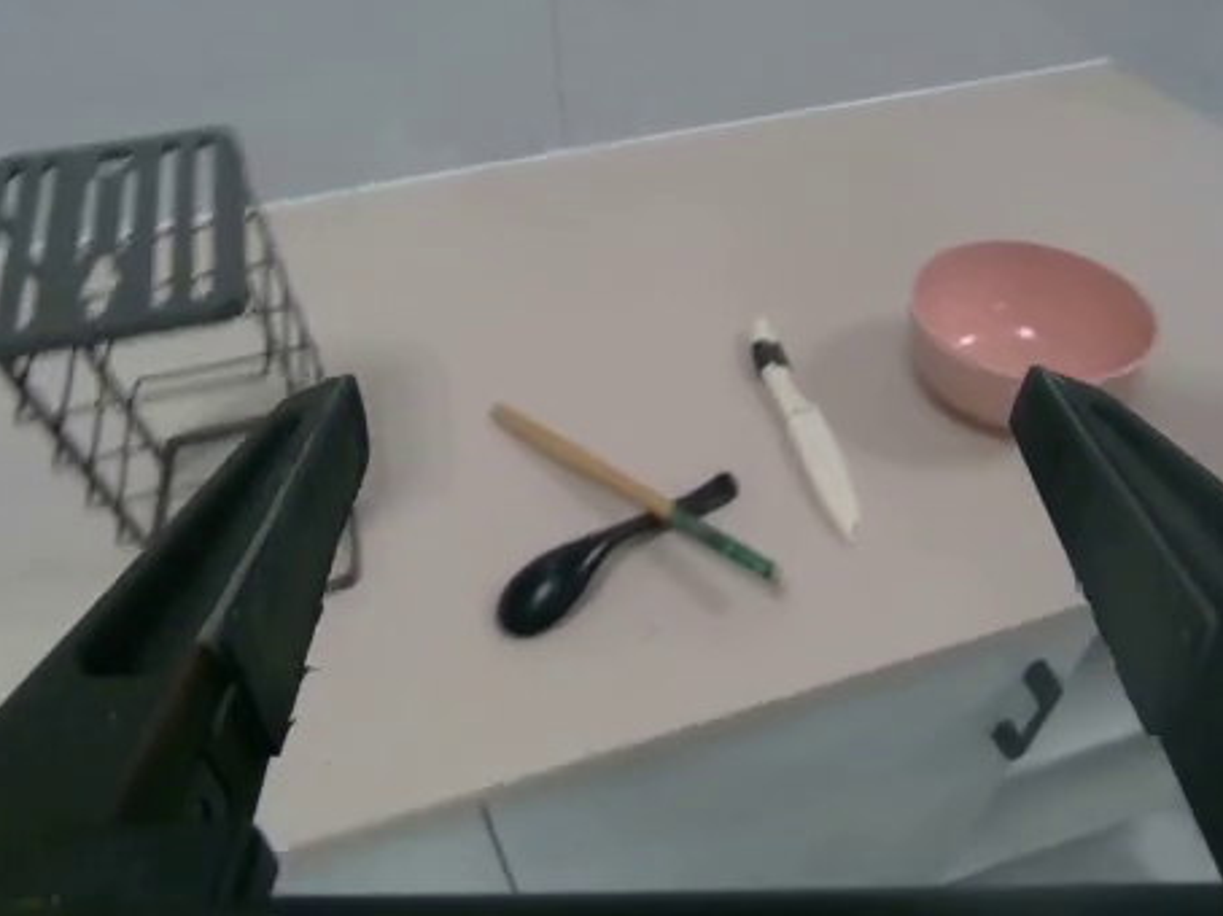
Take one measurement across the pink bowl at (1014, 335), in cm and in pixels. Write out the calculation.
Real size: about 14.8 cm
Opposite edges: (914, 335), (1154, 335)
Size in pixels = 1154 - 914 = 240 px
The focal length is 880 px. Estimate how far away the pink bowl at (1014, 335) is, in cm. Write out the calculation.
Depth = focal length * real size / size in pixels = 880 * 14.8 / 240 = 54.3 cm
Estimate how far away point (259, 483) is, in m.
0.099
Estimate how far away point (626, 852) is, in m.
0.578
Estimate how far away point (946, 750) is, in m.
0.658
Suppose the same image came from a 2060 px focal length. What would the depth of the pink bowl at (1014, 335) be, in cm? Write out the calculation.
Depth = focal length * real size / size in pixels = 2060 * 14.8 / 240 = 127.0 cm
